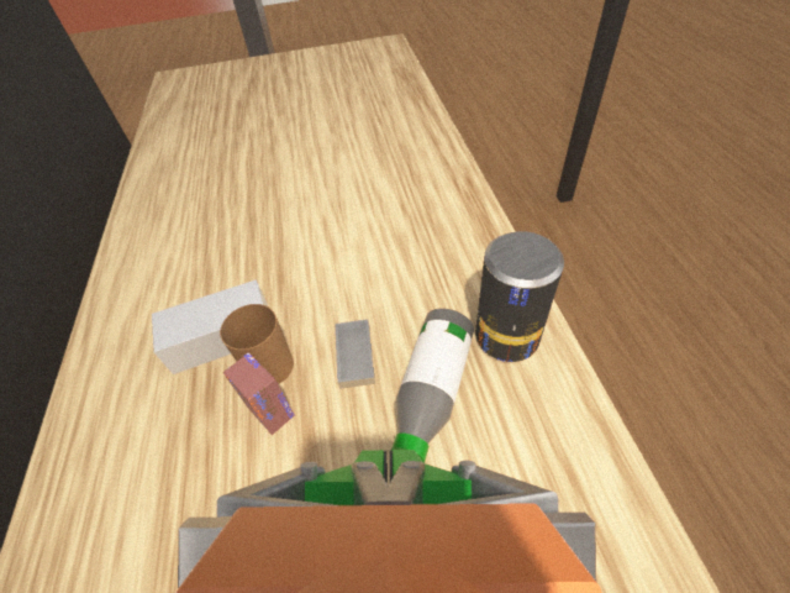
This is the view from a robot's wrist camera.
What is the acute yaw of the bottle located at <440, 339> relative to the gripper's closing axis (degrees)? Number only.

71

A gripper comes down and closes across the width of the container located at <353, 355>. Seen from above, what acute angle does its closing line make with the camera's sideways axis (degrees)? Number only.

2

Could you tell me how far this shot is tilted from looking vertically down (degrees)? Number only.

40

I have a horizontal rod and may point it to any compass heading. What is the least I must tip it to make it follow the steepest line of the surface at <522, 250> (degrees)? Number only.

0

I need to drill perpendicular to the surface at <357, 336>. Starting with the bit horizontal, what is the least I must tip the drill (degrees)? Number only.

90

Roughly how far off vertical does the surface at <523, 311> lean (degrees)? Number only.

0

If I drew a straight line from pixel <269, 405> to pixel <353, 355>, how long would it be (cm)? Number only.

11

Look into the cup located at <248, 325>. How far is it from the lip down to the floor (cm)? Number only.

7

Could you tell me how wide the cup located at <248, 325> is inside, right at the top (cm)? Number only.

5

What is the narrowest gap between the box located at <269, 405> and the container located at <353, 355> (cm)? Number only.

5

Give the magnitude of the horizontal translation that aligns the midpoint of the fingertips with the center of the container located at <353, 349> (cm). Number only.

22

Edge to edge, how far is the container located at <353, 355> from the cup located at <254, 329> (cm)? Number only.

5

